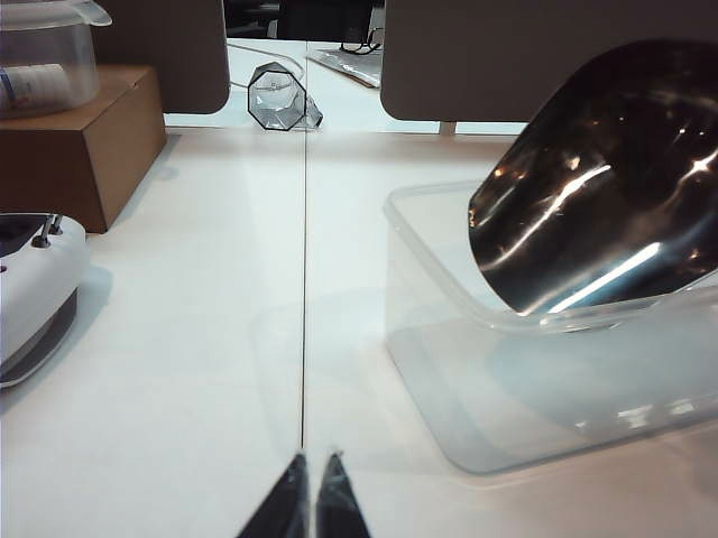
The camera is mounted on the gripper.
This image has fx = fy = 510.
Measured along the approach axis, the fingertips are short of the box located at (75, 163) by 13.2 inches.
To grasp the box located at (75, 163), the jaws have to slide left.
